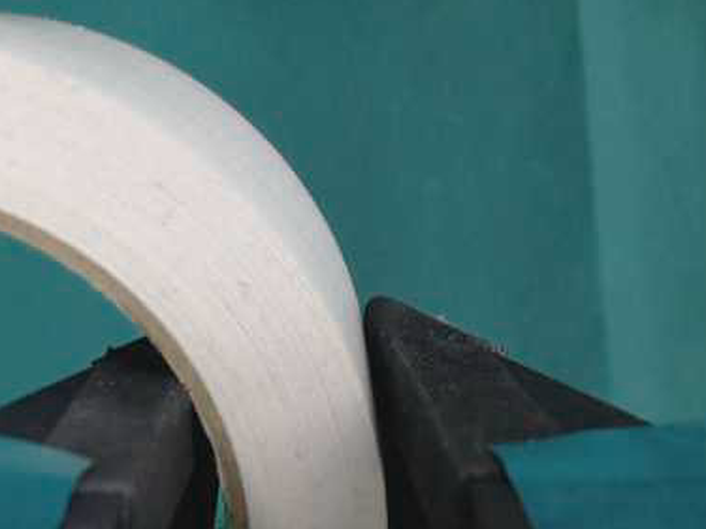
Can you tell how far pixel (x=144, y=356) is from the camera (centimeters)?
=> Its depth is about 12.5 cm.
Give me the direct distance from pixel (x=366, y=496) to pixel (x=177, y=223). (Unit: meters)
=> Estimated: 0.034 m.
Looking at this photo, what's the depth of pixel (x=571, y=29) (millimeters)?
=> Pixel (x=571, y=29) sits about 352 mm away.
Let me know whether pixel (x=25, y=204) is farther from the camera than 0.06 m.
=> yes
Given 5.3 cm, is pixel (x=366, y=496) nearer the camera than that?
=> no
